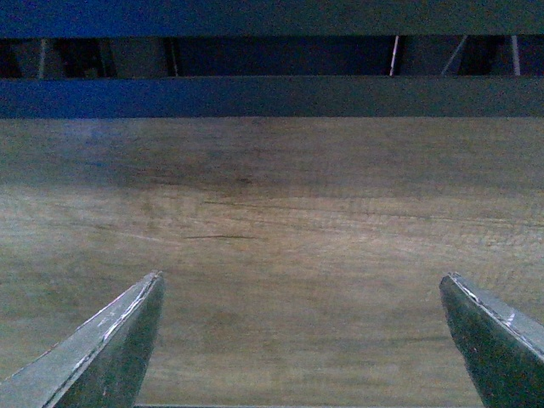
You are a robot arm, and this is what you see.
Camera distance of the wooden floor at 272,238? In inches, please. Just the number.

11.6

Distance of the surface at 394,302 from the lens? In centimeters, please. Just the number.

32.4

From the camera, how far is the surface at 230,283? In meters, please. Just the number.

0.322

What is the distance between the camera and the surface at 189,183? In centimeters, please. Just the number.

27.3

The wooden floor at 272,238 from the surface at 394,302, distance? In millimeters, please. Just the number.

137

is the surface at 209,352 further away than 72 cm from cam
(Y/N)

N

